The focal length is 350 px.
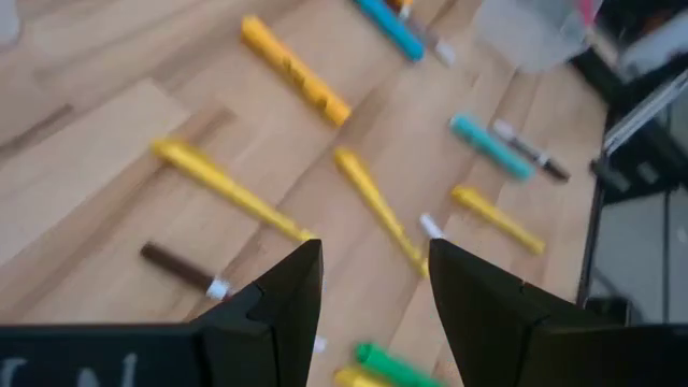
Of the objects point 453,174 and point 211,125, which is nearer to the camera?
point 211,125

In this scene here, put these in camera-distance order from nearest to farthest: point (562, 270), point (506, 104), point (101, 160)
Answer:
point (101, 160) → point (562, 270) → point (506, 104)

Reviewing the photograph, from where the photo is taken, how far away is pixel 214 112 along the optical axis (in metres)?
0.270

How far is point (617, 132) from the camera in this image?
0.560m

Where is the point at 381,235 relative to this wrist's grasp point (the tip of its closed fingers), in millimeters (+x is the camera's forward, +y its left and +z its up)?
(195, -20, -15)

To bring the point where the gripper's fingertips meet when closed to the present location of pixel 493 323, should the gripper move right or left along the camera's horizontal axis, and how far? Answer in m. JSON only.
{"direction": "right", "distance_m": 0.019}

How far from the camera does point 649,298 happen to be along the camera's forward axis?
2.062 metres

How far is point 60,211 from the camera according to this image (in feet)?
0.675

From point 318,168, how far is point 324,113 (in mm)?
55

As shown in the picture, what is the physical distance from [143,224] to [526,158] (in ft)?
1.408

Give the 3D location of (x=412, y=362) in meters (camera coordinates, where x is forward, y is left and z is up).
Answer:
(0.280, -0.053, -0.134)

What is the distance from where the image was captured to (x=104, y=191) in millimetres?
219

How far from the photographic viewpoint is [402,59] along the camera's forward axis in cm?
39.4

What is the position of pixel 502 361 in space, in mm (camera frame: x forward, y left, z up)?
(67, -30, -32)

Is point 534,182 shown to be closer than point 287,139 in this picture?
No

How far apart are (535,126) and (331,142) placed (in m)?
0.327

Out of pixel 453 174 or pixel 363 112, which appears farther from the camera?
pixel 453 174

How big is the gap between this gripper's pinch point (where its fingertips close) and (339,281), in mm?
171

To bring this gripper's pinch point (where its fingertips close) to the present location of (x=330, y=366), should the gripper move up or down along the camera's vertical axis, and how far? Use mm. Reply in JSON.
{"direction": "down", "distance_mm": 103}

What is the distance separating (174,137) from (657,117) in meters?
0.793

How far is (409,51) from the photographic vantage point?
0.391 m

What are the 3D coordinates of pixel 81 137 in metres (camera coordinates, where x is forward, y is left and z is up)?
(0.223, 0.172, 0.039)

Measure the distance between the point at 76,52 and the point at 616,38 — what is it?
422.6 centimetres

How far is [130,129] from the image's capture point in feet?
0.781

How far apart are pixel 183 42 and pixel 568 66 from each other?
61.0 cm

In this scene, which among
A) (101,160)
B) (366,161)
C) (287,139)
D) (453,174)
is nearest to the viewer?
(101,160)

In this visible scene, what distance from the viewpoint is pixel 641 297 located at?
6.638ft
